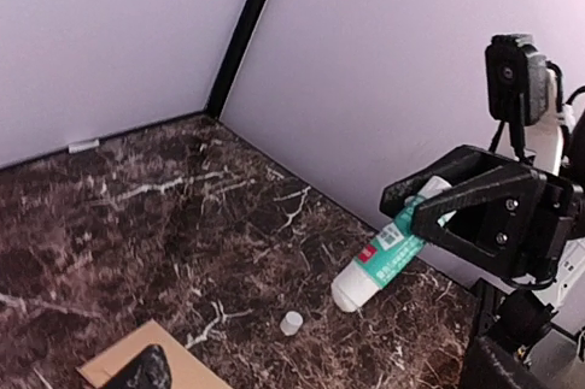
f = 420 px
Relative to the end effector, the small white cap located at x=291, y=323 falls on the left.
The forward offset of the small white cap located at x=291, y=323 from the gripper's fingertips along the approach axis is 0.297 m.
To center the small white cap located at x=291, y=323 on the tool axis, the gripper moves 0.027 m left and 0.316 m down.
